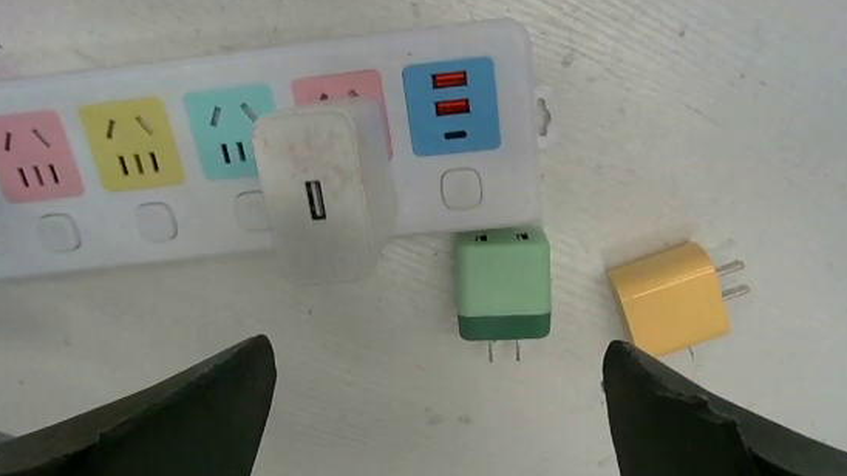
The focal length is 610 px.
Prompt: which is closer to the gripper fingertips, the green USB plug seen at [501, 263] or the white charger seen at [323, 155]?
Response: the white charger

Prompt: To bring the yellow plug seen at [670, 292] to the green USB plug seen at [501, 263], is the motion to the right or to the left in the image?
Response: left

